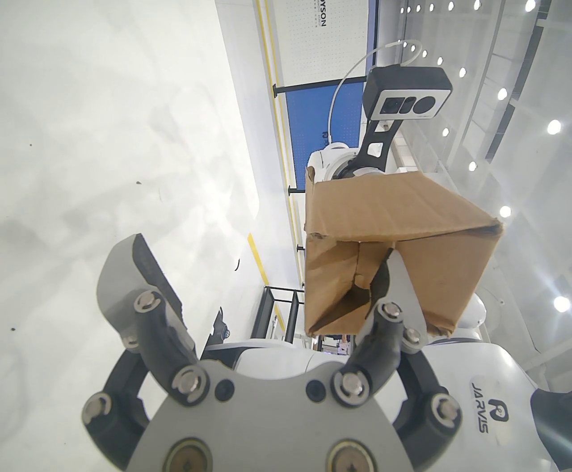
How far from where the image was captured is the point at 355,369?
0.199 ft

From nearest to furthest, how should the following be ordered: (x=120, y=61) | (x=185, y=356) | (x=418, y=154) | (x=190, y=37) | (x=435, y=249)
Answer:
(x=185, y=356)
(x=435, y=249)
(x=120, y=61)
(x=190, y=37)
(x=418, y=154)

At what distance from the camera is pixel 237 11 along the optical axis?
1680 mm

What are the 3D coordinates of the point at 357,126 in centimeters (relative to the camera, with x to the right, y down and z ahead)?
(106.6, -143.1, 266.0)

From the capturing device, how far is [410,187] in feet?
0.40

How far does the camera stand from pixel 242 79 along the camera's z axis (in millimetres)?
1871

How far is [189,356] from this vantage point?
0.07 metres

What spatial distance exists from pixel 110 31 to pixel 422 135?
724.2 centimetres

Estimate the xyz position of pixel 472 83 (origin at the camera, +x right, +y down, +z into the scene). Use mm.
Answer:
(3973, -3112, 3864)

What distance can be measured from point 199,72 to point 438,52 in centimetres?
708.8

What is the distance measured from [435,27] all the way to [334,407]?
764.0 cm

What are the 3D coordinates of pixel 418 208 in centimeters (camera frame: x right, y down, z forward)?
(7.5, -1.6, 10.8)

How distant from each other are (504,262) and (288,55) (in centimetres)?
481.4

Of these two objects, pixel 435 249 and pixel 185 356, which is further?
pixel 435 249

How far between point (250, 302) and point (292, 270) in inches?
77.34

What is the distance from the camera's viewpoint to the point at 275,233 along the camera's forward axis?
297.8 cm

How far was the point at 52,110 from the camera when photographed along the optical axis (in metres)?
0.17

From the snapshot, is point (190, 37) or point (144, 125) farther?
point (190, 37)

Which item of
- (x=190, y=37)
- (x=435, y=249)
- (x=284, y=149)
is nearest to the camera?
(x=435, y=249)

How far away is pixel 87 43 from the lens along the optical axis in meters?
0.18

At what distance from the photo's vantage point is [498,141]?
3580mm

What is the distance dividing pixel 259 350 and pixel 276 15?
3059 millimetres

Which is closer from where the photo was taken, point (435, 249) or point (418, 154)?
point (435, 249)
